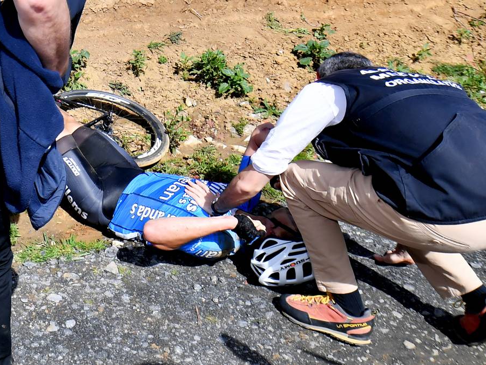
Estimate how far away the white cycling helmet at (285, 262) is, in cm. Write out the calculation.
Edge pixels: (249, 263), (310, 263)
Real size ≈ 36.3 cm
Apparent size = 310 − 249 = 61 px
Focal length ≈ 580 px
Distance = focal length × real size / apparent size = 580 × 36.3 / 61 = 345.1 cm
